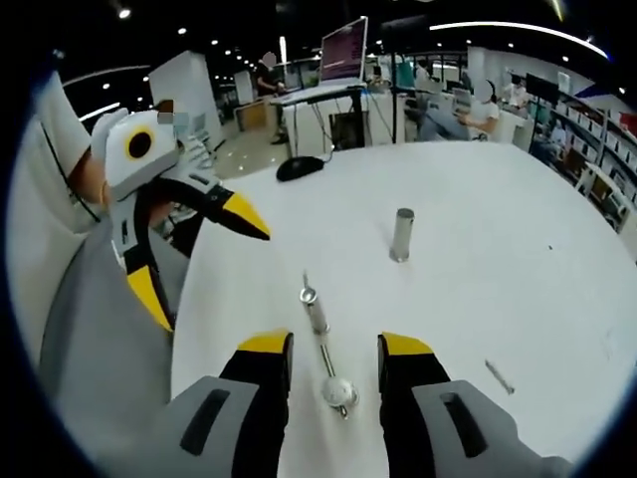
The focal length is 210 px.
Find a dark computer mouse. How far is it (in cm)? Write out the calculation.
Pixel: (300, 166)
Opposite edges: (275, 174), (320, 159)
Apparent span = √((320 - 275)² + (174 - 159)²) = 47 px
Actual span ≈ 10.5 cm
Depth = focal length · actual span / apparent span = 210 · 10.5 / 47 = 46.9 cm
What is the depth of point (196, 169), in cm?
16.8
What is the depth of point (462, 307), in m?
0.188
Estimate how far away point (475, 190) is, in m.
0.347
